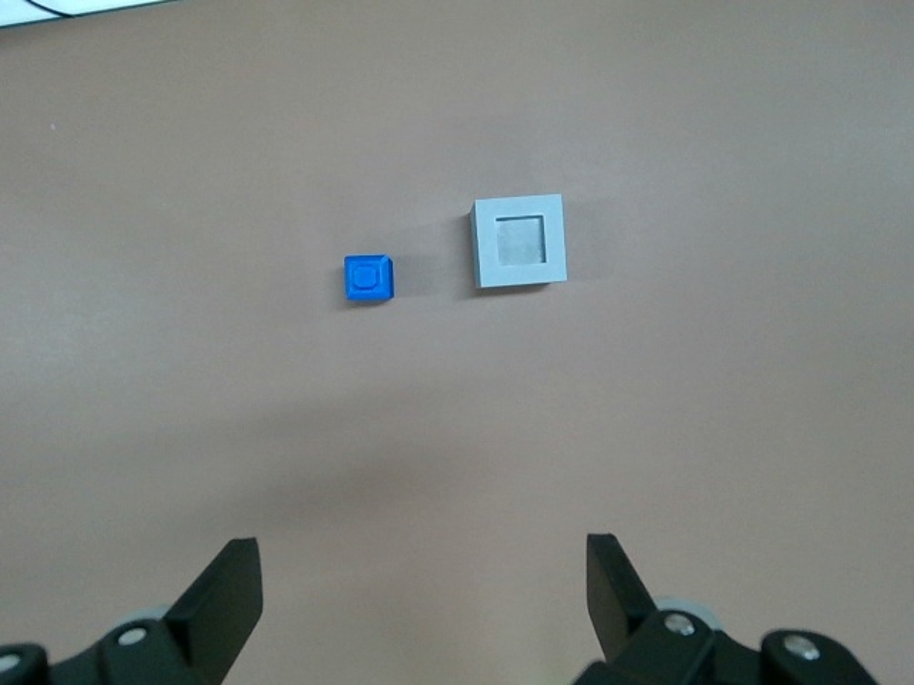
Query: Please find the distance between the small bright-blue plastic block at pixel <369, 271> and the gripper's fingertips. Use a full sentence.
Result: Measured from the fingertips, the small bright-blue plastic block at pixel <369, 271> is 44.3 cm away.
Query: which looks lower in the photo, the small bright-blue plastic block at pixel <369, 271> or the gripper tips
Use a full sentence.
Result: The gripper tips are lower in the photo.
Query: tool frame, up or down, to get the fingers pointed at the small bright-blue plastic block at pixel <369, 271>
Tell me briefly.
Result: Move up.
